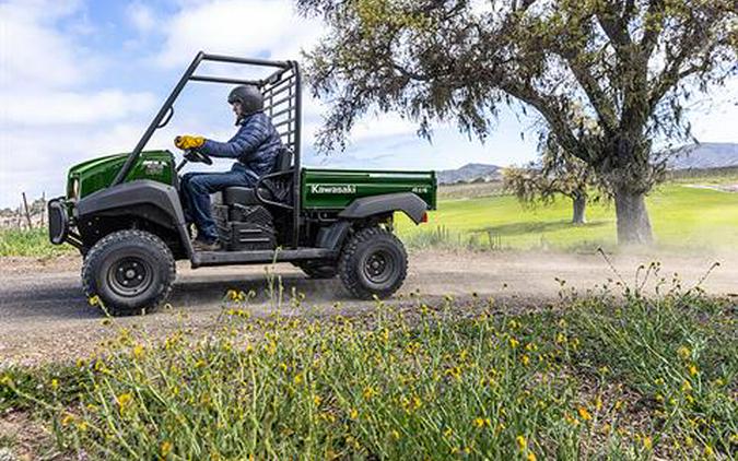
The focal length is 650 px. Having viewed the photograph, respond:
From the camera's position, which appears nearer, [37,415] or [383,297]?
[37,415]

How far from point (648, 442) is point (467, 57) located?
1027 centimetres

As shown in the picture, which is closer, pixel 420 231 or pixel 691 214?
pixel 420 231

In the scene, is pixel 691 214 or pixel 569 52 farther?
pixel 691 214

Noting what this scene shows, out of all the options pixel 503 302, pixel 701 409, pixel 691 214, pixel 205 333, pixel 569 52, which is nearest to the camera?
pixel 701 409

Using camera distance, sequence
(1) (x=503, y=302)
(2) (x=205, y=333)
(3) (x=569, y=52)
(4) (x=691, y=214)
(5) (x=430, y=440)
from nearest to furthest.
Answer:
(5) (x=430, y=440)
(2) (x=205, y=333)
(1) (x=503, y=302)
(3) (x=569, y=52)
(4) (x=691, y=214)

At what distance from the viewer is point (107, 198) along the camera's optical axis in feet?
19.0

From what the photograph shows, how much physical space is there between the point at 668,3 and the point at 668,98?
6.54 ft

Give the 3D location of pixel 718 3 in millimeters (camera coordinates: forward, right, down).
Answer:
(11320, 6048, -3922)

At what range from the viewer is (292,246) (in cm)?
679

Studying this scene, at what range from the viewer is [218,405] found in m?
2.53

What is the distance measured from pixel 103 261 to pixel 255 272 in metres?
3.46

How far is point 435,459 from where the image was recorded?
95.4 inches

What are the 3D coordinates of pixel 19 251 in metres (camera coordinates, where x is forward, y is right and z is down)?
(11.02, -5.88, 0.36)

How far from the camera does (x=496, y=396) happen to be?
8.99 feet

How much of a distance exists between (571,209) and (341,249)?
1381 cm

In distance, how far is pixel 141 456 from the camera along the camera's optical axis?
2.43 meters

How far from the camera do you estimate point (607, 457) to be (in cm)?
257

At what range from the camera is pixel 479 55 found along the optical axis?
11.7 meters

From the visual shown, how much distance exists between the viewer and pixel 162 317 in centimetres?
569

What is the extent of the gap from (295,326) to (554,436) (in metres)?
1.58

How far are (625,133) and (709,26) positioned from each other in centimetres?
227

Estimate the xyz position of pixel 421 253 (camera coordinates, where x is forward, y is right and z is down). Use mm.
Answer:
(11477, 920, 412)
